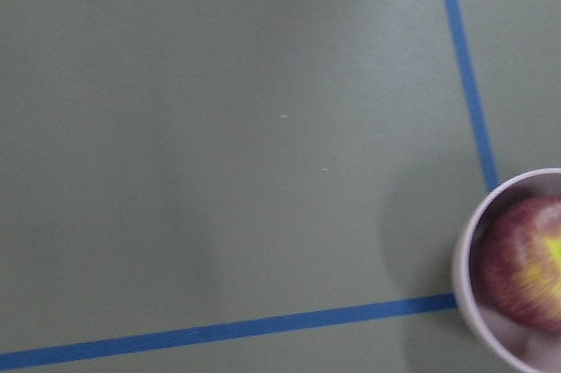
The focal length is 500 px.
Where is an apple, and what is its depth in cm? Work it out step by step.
Location: (554, 264)
Edge pixels: (553, 196), (553, 331)
Size in the image = 331 - 196 = 135 px
Physical size ~ 7.8 cm
Depth = focal length * physical size / size in the image = 500 * 7.8 / 135 = 28.9 cm
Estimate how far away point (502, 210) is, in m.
0.299
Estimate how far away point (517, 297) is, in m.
0.282
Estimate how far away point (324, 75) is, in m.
0.335
